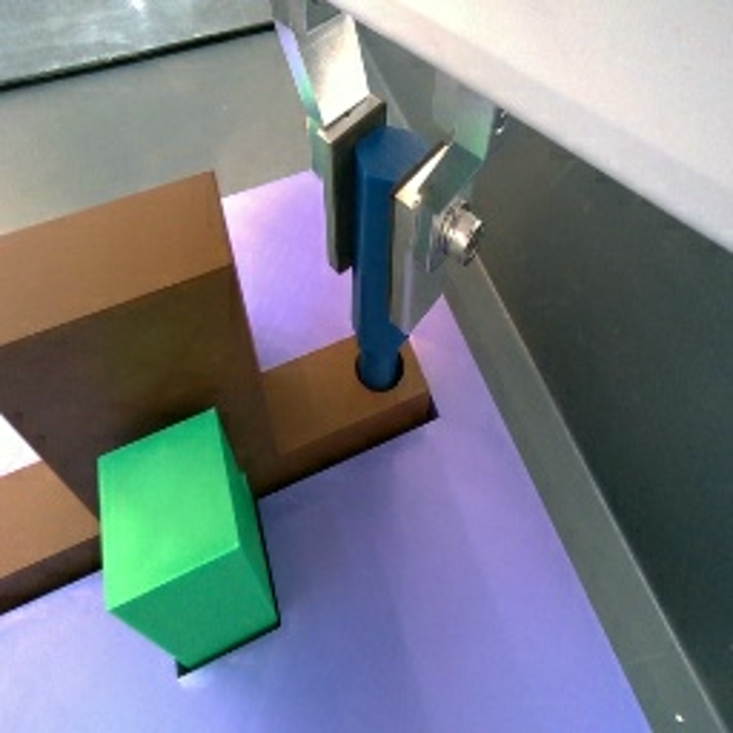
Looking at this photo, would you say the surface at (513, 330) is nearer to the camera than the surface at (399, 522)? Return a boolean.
false

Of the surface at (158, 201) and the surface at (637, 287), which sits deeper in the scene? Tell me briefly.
The surface at (637, 287) is the farther one.

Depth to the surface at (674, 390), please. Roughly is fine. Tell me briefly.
About 186 mm from the camera.

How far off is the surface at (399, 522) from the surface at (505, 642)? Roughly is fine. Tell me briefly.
Just about 44 mm.

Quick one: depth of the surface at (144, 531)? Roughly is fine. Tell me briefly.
106 mm, roughly.

